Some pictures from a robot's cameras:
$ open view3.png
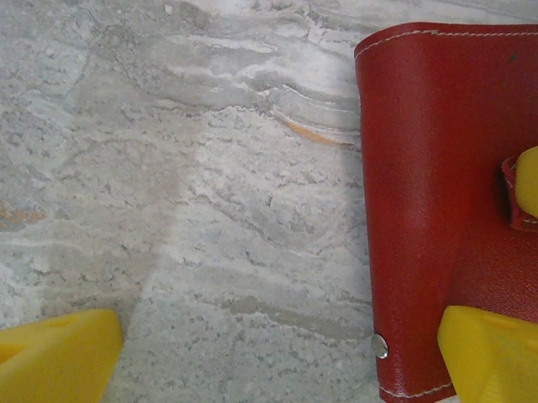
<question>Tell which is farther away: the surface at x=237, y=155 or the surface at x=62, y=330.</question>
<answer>The surface at x=237, y=155.</answer>
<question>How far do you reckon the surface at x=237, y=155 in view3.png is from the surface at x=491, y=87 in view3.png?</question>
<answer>Approximately 3.0 inches.</answer>
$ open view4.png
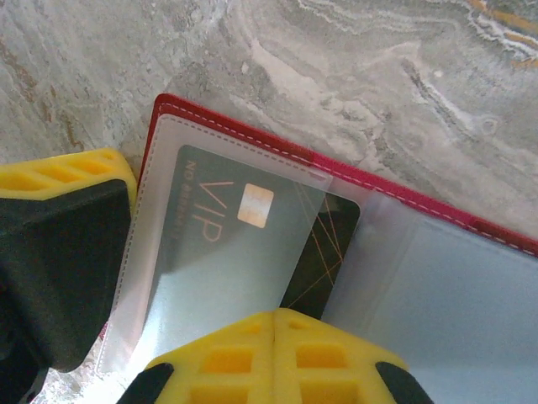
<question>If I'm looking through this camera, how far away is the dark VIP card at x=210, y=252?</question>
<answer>Approximately 4.3 inches.</answer>
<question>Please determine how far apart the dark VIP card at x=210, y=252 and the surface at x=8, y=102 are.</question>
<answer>Approximately 4.8 inches.</answer>
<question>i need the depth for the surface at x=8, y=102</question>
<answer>Approximately 5.8 inches.</answer>
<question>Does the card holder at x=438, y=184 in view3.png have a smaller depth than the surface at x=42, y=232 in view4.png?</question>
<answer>No.</answer>
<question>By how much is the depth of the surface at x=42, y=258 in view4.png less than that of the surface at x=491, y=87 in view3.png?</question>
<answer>0.9 inches.</answer>
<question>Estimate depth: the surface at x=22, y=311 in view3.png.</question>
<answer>Approximately 3.6 inches.</answer>
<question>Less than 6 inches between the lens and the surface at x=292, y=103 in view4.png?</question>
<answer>Yes.</answer>
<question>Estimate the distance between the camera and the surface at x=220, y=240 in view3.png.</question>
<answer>Approximately 3.9 inches.</answer>
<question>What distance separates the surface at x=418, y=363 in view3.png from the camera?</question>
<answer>Approximately 3.5 inches.</answer>
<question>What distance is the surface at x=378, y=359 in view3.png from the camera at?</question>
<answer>Approximately 3.7 inches.</answer>
